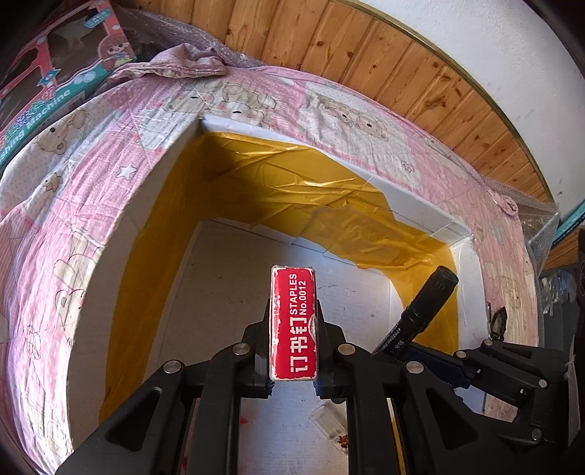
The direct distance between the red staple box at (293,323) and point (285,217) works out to 5 in.
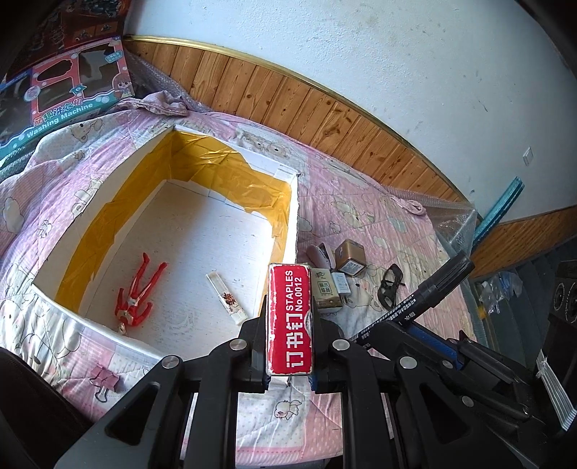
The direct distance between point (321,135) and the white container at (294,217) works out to 22 in.
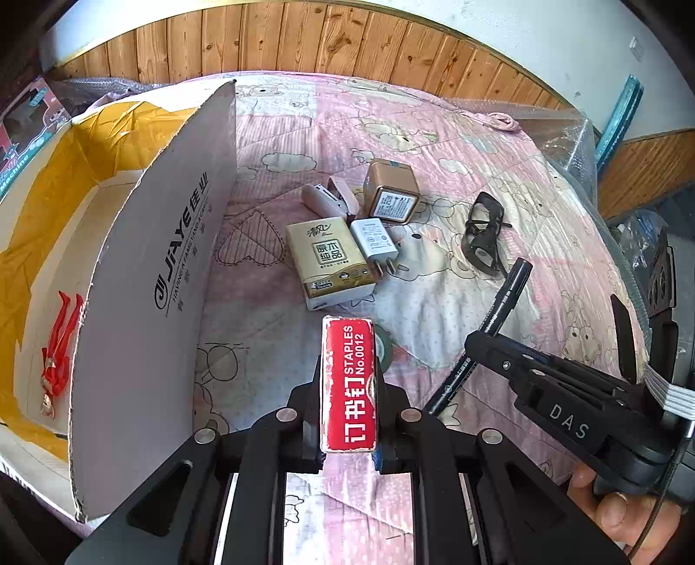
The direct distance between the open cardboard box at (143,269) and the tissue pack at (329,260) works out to 5 in.
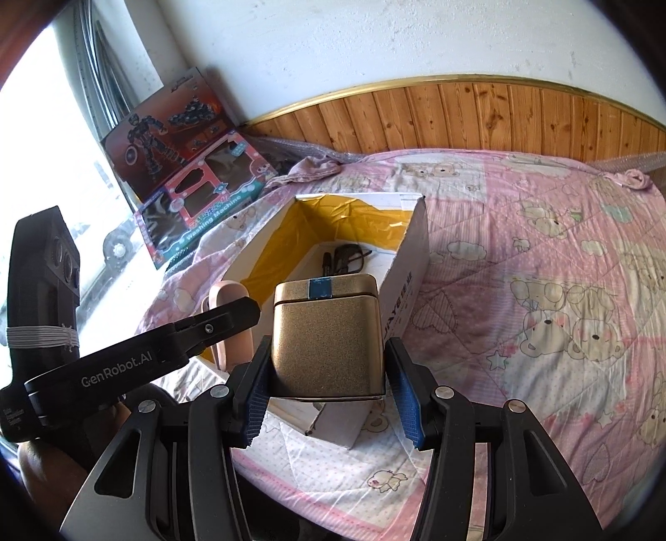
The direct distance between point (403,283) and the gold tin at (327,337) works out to 8 in.
